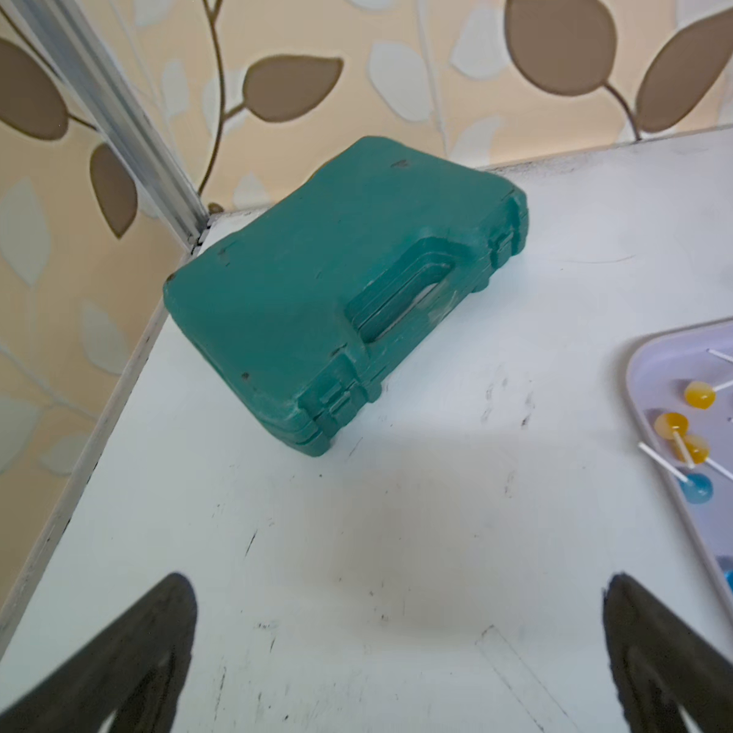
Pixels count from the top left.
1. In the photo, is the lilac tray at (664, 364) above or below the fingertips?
Above.
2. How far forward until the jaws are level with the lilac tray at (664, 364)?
Roughly 16.5 cm.
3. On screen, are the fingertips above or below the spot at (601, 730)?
Above.
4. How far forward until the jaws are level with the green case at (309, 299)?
Roughly 20.3 cm.
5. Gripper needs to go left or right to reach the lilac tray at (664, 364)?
Right.
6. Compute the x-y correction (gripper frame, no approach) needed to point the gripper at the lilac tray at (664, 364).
16.4 cm right and 2.7 cm down.
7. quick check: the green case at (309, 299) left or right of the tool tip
Left.
